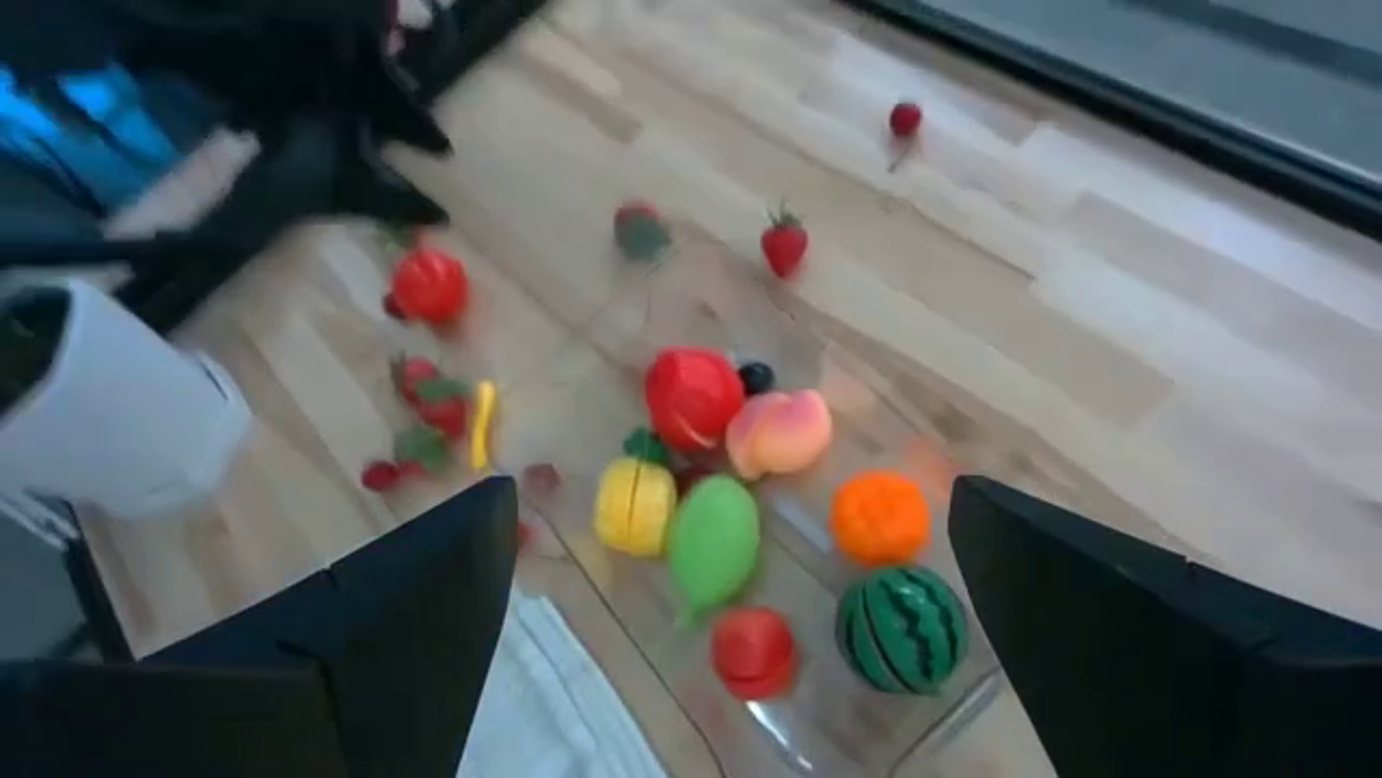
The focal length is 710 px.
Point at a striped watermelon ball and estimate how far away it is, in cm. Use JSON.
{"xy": [899, 616], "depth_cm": 32.4}
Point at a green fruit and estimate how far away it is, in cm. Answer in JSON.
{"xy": [713, 552], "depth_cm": 37.4}
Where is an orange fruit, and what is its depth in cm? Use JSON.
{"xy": [879, 515], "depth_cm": 36.3}
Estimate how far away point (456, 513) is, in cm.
9.0
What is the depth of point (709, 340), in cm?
47.8
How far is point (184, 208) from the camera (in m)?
0.677
